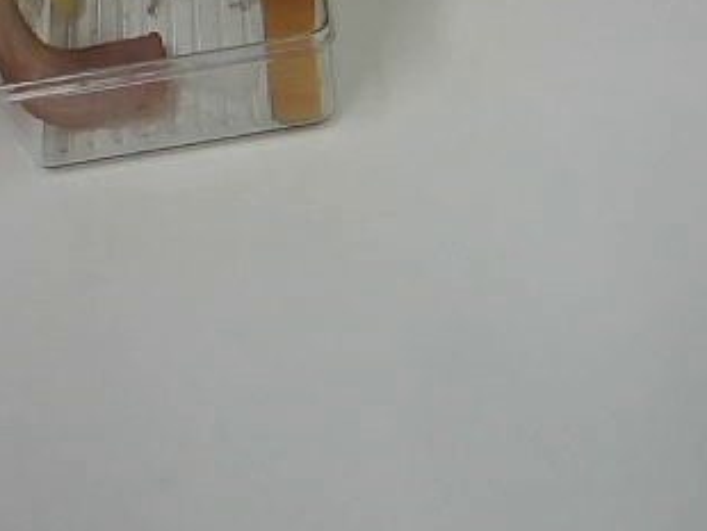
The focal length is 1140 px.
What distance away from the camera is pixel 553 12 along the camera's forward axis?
475 mm

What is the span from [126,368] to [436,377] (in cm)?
10.8

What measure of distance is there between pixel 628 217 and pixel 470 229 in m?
0.06

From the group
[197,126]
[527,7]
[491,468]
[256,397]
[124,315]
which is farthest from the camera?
[527,7]

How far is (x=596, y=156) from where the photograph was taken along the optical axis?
426 mm

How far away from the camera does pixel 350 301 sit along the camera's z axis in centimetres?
40.2

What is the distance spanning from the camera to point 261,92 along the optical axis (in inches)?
17.06

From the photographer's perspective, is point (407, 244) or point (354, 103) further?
point (354, 103)

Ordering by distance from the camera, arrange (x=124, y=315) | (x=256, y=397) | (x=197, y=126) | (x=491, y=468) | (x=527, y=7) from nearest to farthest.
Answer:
(x=491, y=468), (x=256, y=397), (x=124, y=315), (x=197, y=126), (x=527, y=7)

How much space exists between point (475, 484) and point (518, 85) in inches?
6.83

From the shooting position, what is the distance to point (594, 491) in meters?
0.35

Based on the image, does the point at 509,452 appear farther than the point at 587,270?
No

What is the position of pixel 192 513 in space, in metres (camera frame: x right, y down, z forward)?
(-0.051, 0.079, 0.361)

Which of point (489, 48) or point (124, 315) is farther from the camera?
point (489, 48)

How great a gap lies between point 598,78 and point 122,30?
20.5 centimetres

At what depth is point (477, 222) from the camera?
415 millimetres

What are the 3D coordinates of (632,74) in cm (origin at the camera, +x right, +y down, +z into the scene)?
(11.0, -7.6, 44.9)

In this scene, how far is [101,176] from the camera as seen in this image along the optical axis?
0.45 m

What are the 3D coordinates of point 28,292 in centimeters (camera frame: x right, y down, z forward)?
(-11.9, 1.0, 42.3)

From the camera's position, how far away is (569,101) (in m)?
0.44

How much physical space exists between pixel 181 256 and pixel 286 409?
0.08m

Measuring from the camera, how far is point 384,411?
14.72 inches

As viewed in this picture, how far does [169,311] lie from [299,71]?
0.10m
